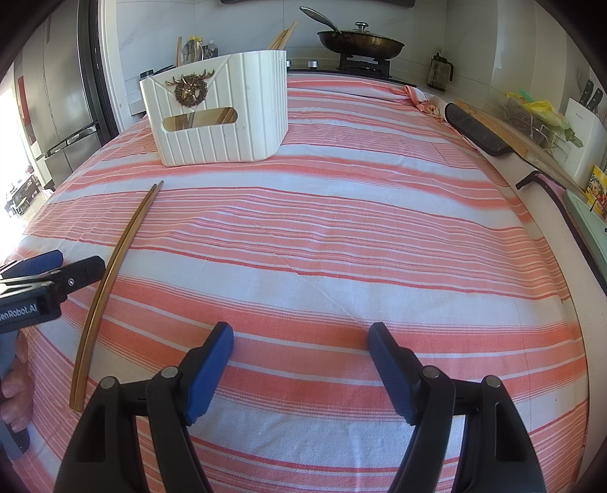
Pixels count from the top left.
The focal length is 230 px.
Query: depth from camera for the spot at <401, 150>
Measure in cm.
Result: The spot at <401, 150> sits about 25.9 centimeters away.
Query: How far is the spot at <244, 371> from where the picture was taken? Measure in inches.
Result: I'd say 4.2 inches.
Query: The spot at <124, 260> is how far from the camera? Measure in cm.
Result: Approximately 14.9 centimeters.
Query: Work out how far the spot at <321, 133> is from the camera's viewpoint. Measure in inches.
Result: It's roughly 11.3 inches from the lens.
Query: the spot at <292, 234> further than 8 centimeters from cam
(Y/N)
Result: Y.
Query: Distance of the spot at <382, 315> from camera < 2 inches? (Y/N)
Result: N.
